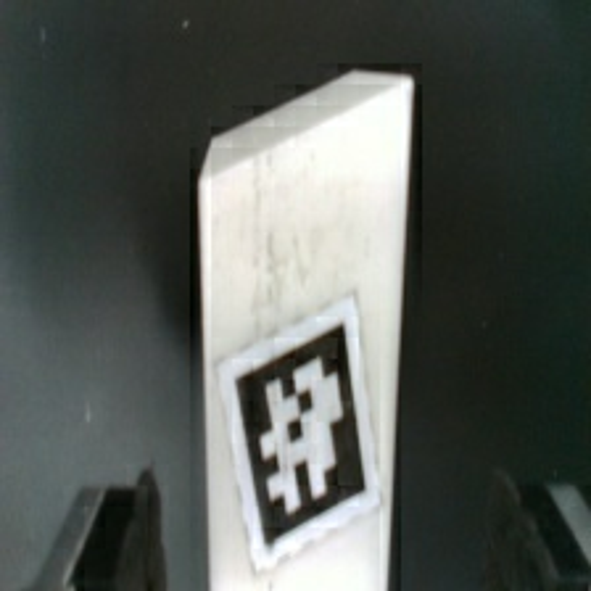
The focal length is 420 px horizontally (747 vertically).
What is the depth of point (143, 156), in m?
0.10
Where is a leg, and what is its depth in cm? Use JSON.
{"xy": [304, 265], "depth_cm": 6.9}
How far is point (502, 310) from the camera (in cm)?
11.6
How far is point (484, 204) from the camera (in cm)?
11.0
